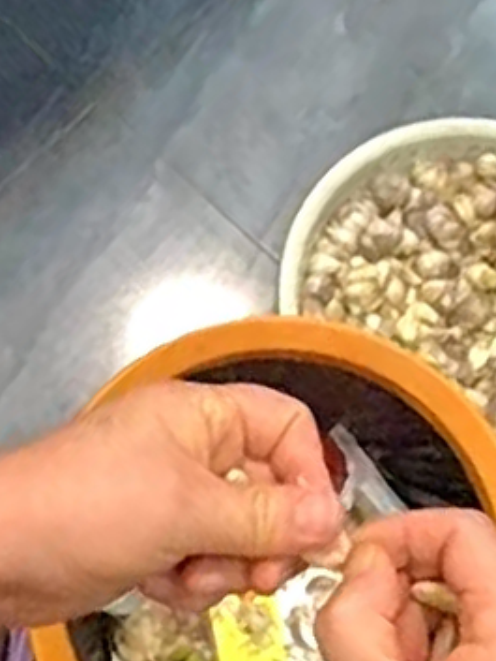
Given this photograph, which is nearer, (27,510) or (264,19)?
(27,510)

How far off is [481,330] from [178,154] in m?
0.295

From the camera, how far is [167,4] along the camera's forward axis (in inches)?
38.12

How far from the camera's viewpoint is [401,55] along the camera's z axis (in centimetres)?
97.2

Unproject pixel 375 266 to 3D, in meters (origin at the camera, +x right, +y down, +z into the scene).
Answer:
(0.097, -0.049, 0.830)

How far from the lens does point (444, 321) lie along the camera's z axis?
0.835 metres

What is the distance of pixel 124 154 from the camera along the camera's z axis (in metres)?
0.920

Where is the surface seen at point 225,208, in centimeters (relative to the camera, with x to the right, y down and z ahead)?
(-1.9, -10.3, 91.4)

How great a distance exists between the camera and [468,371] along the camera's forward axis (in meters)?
0.815

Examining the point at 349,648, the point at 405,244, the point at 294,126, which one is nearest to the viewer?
the point at 349,648

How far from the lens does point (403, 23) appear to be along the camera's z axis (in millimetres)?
982

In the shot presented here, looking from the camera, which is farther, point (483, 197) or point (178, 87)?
point (178, 87)

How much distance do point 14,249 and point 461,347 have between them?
37.1 centimetres

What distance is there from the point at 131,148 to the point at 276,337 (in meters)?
0.378

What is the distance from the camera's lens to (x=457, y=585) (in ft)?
1.075

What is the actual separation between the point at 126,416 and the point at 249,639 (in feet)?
1.064

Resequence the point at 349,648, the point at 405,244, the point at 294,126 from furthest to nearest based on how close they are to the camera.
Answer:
1. the point at 294,126
2. the point at 405,244
3. the point at 349,648

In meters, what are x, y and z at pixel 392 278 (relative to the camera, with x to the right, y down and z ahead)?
(0.110, -0.040, 0.832)

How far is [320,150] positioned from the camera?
942mm

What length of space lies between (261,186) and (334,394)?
0.298 metres

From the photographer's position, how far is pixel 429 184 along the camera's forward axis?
84.5 centimetres

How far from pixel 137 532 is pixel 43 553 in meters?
0.028
